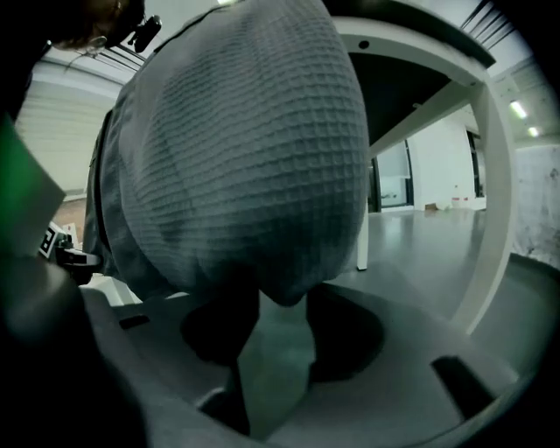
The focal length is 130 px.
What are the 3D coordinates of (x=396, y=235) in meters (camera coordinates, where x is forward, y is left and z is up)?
(1.198, -1.282, -0.187)

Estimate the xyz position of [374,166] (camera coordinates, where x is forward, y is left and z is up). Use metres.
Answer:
(2.231, -1.863, 1.053)

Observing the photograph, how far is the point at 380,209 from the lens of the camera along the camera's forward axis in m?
2.35

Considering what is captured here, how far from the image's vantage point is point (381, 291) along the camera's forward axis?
52.6 cm

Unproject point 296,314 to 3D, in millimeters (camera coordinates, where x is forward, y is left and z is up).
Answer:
(466, -57, -388)

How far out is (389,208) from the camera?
7.655 feet

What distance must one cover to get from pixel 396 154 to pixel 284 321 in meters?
3.46

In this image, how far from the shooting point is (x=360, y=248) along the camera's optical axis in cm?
74.1

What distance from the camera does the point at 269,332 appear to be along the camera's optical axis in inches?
15.15

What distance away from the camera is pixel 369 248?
3.412 ft

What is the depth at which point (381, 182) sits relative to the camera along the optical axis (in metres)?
2.33

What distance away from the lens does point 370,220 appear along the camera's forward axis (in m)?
1.96

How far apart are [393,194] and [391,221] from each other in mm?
1112

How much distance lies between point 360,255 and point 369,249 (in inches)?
15.16

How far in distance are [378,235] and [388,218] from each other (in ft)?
3.16

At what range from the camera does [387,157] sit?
2.19 metres
